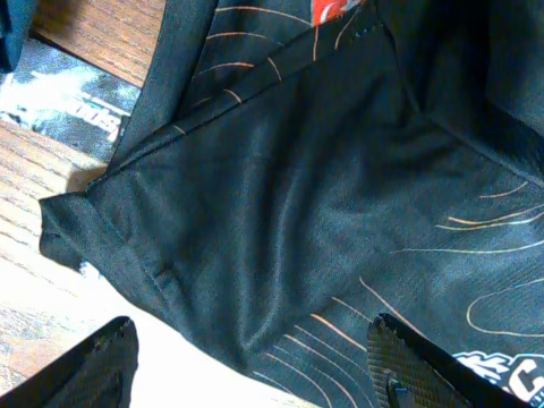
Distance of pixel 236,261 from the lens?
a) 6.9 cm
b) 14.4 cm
b) 14.4 cm
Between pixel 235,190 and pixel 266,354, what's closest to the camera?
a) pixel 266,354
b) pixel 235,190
b) pixel 235,190
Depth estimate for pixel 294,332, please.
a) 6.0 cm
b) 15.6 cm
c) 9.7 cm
b) 15.6 cm
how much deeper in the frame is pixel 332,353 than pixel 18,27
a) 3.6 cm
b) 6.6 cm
b) 6.6 cm
